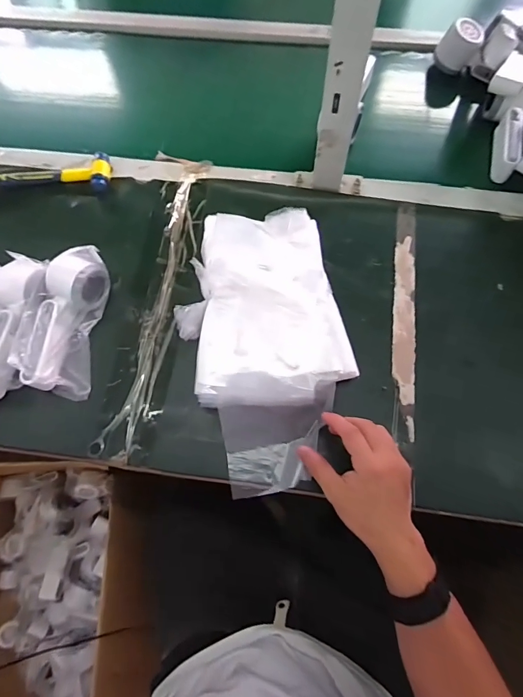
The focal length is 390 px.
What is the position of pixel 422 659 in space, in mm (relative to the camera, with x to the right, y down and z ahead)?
(153, 295, 372)

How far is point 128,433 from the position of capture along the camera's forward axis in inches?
17.92

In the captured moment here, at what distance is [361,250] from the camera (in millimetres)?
536

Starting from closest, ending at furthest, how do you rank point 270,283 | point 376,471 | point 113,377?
point 376,471 < point 270,283 < point 113,377

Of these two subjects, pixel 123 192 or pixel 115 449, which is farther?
pixel 123 192

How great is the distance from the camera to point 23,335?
0.441 metres

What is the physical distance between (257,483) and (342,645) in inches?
10.83

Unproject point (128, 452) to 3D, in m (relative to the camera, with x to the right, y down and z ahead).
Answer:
(-0.151, 0.118, 0.448)

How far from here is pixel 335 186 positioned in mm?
548

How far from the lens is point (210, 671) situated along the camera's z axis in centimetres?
48.1

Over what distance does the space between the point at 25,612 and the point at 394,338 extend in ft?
3.475

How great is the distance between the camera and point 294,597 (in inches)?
21.26

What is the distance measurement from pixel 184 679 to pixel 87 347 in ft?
1.423

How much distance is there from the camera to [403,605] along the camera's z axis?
15.26 inches

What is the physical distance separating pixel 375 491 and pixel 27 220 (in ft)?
1.923

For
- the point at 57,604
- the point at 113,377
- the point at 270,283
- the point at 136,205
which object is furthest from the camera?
the point at 57,604

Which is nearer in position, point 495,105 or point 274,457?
point 274,457

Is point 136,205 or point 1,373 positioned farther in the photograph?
point 136,205

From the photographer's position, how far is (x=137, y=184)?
58.1 centimetres

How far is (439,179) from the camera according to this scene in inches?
29.28

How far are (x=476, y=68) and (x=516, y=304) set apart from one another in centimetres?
42.7

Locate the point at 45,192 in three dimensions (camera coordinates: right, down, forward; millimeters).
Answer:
(-317, -228, 575)

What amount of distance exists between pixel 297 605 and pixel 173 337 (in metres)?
0.399
